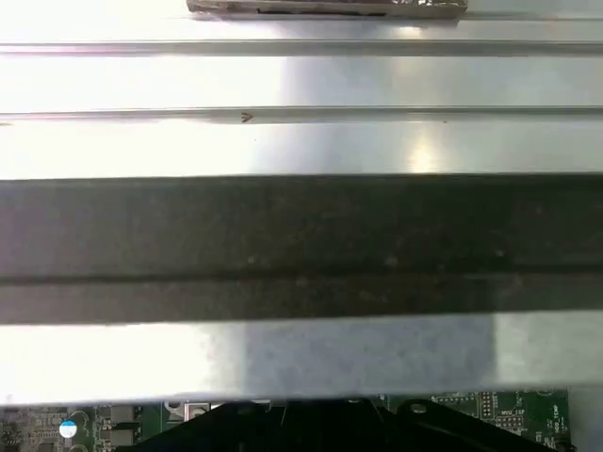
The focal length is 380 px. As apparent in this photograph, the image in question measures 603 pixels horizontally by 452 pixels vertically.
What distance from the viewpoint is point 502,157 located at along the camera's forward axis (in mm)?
215

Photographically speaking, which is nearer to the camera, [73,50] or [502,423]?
[502,423]

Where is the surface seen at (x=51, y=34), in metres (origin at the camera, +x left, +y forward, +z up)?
(0.140, 0.208, 0.110)

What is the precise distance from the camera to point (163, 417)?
0.566 feet

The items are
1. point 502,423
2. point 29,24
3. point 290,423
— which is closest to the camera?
point 290,423

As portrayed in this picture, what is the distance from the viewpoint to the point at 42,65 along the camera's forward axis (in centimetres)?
20.7

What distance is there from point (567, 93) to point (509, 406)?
177 mm

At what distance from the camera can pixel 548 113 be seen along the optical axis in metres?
0.214

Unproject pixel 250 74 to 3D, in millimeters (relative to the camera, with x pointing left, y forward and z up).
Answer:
(28, 211, 88)

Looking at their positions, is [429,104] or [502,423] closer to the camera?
[502,423]

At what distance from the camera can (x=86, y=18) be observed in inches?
8.26

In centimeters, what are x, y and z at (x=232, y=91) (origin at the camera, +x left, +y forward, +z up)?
(3.8, 21.0, 7.8)

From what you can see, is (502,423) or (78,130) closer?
(502,423)

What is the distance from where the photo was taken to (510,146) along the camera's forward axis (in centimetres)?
21.5

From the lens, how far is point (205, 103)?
0.687 ft

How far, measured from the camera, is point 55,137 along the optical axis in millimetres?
207

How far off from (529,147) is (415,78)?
3.03 inches

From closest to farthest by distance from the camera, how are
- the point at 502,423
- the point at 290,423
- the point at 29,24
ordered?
1. the point at 290,423
2. the point at 502,423
3. the point at 29,24

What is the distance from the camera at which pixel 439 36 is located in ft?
0.708

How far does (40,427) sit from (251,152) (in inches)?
6.65

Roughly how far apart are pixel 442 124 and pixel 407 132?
2.1 centimetres

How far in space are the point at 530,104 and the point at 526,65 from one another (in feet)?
0.079

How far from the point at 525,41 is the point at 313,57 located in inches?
4.94
